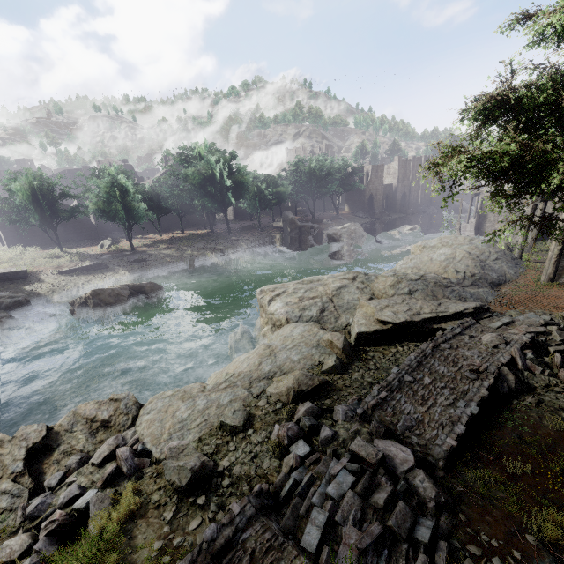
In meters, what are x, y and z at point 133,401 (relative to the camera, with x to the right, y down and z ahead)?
(-4.80, 3.86, 9.12)

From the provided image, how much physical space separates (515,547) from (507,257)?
2131 cm

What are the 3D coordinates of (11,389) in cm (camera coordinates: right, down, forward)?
(-1254, 497, 1309)

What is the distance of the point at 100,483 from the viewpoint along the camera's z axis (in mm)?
6410

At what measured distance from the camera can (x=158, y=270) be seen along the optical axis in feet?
93.2

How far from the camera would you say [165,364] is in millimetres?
14594

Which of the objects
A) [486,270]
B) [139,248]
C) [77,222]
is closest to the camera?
[486,270]

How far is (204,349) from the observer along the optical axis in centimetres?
1648

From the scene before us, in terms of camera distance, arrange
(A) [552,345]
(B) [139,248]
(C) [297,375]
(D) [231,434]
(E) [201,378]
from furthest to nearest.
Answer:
(B) [139,248] > (E) [201,378] > (A) [552,345] > (C) [297,375] > (D) [231,434]

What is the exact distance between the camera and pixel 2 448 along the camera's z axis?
25.8 feet

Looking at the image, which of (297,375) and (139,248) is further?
(139,248)

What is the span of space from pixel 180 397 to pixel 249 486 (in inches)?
161

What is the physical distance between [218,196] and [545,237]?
122ft

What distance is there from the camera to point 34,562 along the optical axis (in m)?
4.91

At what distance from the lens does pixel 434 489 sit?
16.5 feet

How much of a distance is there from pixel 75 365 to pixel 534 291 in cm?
2499

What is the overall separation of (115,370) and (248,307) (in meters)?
9.85

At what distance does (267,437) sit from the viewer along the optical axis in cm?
690

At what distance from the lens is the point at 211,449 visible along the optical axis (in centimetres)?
683

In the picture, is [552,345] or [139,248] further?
[139,248]

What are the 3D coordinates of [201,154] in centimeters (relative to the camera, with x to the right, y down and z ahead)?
(-1089, -1720, 3809)

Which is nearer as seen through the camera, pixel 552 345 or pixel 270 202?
pixel 552 345

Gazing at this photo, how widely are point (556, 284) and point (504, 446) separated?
603 inches
